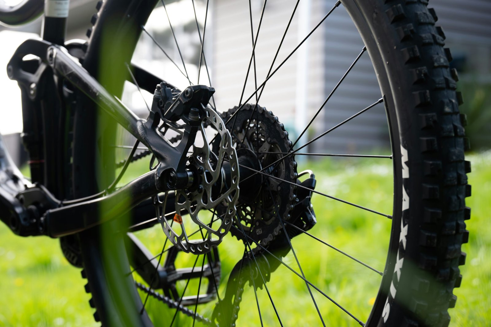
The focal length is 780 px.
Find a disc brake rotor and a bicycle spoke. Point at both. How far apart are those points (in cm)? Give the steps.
Disc brake rotor: pixel (205, 191), depth ≈ 109.2 cm
Bicycle spoke: pixel (316, 191), depth ≈ 110.0 cm
Offset in the image plane ≈ 15.8 cm
Depth offset = 110.0 − 109.2 = 0.8 cm
Total distance = √(offset in the image plane² + depth offset²) = √(15.8² + 0.8²) = 15.8 cm
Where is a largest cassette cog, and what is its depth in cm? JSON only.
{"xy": [271, 191], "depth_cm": 112.5}
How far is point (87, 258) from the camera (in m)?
1.332
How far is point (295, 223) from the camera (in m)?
1.122
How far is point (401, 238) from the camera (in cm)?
93.8
